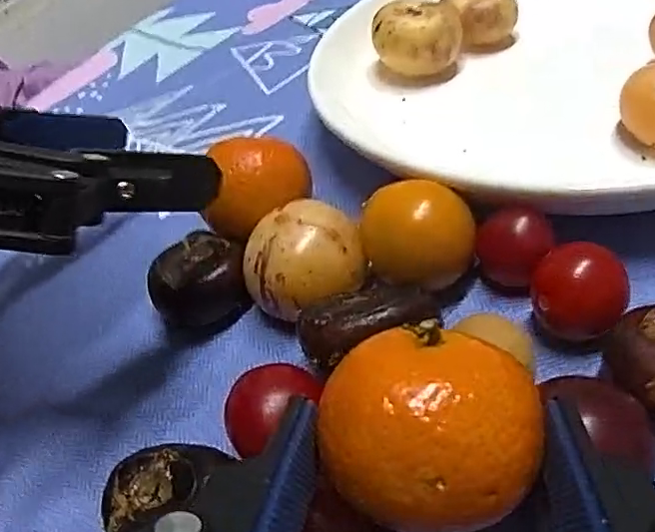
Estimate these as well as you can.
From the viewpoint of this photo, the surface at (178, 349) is 22.4 centimeters away.
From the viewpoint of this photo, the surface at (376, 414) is 10.9 centimeters away.
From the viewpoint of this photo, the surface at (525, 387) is 11.2 centimeters away.
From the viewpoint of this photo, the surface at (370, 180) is 26.6 centimeters away.
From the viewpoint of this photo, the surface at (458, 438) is 10.3 centimeters away.
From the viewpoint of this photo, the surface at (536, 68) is 29.0 centimeters away.
